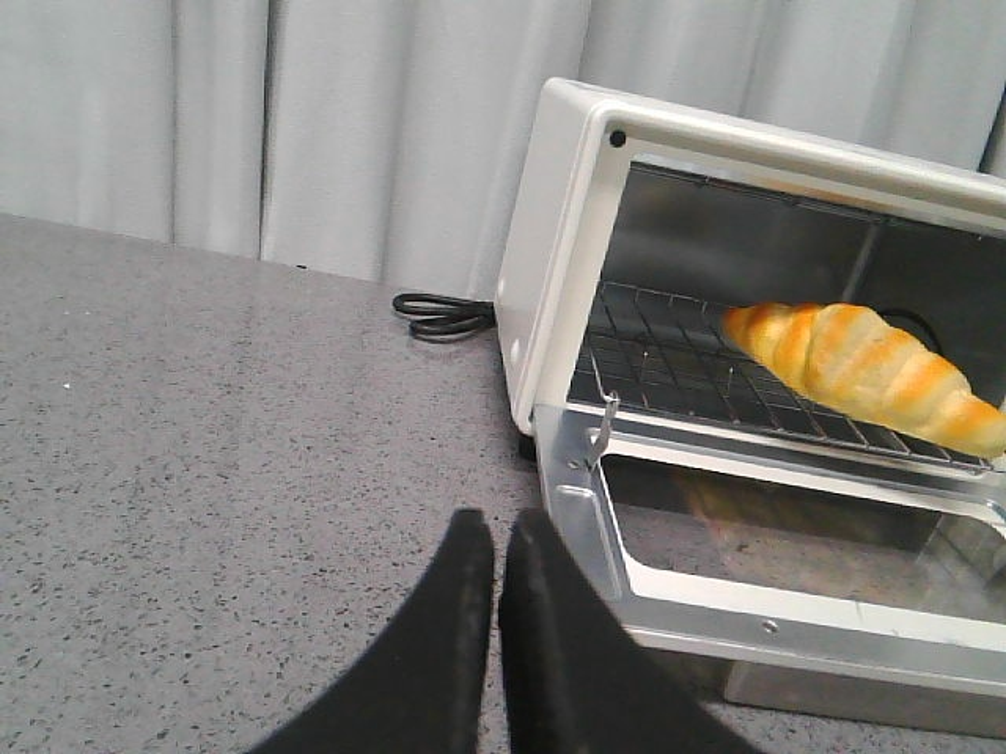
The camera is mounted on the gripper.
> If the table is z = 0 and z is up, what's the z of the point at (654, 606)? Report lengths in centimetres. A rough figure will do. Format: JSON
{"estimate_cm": 4}
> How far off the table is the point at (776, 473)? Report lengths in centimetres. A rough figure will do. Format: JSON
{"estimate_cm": 4}
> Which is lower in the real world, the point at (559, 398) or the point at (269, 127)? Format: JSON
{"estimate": "point at (559, 398)"}
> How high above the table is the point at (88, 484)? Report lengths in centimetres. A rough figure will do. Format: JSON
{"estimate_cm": 0}
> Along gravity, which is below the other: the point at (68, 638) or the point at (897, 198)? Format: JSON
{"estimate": "point at (68, 638)"}
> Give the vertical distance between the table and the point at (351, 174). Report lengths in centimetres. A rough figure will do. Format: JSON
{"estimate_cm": 9}
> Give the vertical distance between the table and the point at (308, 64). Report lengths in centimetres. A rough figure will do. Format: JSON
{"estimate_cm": 17}
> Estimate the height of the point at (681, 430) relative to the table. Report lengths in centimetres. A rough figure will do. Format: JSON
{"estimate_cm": 4}
